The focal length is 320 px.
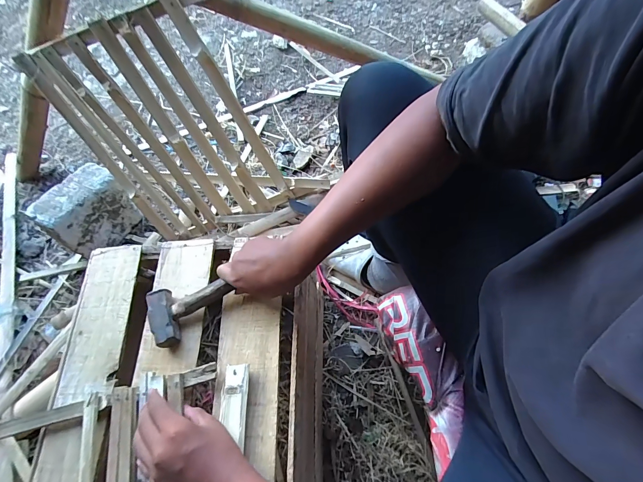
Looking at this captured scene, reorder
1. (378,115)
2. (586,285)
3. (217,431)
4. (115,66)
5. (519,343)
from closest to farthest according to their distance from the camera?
1. (586,285)
2. (519,343)
3. (217,431)
4. (378,115)
5. (115,66)

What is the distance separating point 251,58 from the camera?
47.57 inches

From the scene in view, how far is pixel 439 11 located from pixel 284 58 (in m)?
0.619

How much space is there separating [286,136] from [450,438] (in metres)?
0.909

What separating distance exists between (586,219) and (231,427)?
438 millimetres

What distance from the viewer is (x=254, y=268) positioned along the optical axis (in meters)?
0.423

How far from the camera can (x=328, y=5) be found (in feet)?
4.236

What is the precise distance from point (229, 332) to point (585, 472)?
0.414m

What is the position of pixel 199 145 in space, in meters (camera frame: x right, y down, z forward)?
(-0.285, -0.223, 0.756)

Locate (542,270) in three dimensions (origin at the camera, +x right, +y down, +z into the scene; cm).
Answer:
(20.1, 2.7, 29.4)

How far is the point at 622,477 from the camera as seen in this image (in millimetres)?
207

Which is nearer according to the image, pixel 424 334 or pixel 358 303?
pixel 424 334

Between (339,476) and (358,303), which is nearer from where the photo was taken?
(339,476)

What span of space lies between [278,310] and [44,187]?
1.007 meters

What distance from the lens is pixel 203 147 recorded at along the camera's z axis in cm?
76.0

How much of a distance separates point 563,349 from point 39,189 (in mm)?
1340

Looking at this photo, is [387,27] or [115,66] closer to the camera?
[115,66]

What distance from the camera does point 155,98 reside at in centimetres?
67.7

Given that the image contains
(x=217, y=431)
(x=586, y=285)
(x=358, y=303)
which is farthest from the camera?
(x=358, y=303)

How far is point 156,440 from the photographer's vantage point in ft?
1.134

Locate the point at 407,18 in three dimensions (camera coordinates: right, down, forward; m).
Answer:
(0.324, -0.839, 1.220)

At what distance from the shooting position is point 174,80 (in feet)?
2.138

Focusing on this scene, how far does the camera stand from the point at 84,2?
1438 millimetres
